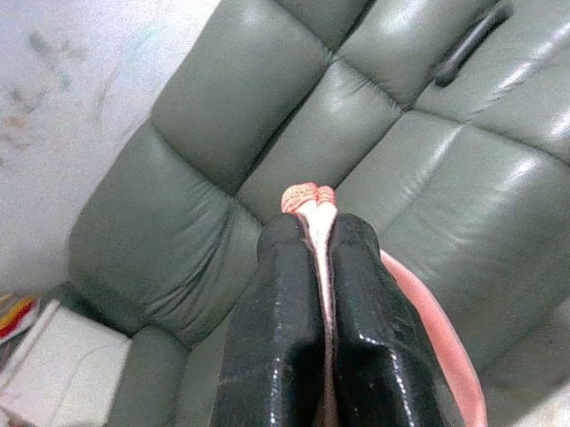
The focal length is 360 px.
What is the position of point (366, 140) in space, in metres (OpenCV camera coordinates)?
(0.205, -0.193, 0.960)

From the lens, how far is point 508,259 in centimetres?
57.3

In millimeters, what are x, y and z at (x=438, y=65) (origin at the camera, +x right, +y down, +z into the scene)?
(355, -354, 856)

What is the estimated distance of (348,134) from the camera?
0.96 m

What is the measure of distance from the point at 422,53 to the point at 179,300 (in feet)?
3.11

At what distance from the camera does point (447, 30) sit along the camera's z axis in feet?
2.89

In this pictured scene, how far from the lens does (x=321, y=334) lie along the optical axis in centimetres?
6.1

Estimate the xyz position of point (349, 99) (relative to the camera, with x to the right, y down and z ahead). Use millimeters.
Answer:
(162, -308, 971)

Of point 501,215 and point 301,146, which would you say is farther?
point 301,146

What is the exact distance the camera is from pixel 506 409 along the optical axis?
792 mm

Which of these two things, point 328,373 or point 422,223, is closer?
point 328,373

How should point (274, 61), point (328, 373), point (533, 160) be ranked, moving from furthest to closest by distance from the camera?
point (274, 61)
point (533, 160)
point (328, 373)

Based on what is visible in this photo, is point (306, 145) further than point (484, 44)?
Yes

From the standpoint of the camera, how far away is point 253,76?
0.97 metres

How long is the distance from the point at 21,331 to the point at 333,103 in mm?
1274

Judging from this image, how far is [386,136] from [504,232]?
17.89 inches

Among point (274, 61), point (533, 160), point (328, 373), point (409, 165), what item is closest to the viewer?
point (328, 373)

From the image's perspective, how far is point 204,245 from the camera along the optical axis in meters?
1.05

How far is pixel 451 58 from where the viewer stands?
830 mm

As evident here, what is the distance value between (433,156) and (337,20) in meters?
0.48

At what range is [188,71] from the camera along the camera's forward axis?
1.00 meters

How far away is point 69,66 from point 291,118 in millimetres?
732

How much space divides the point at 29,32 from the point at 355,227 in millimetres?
1380
